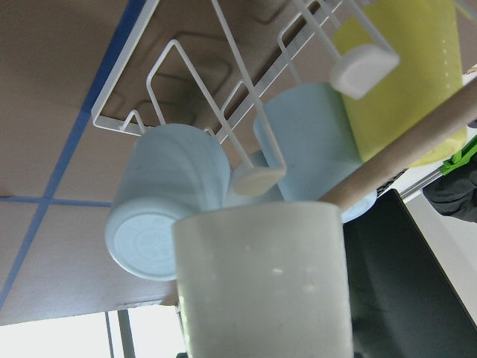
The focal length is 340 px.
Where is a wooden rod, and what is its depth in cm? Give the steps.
Position in the image: (457, 111)
Edge pixels: (397, 138), (414, 160)
Apparent span = sqrt((414 - 397)**2 + (160 - 138)**2) = 28 px
Actual span ~ 1.2 cm
Distance from the camera = focal length * actual span / apparent span = 340 * 1.2 / 28 = 14.6 cm
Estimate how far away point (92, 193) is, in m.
0.388
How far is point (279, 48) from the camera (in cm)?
30.4
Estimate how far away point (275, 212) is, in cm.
10.8
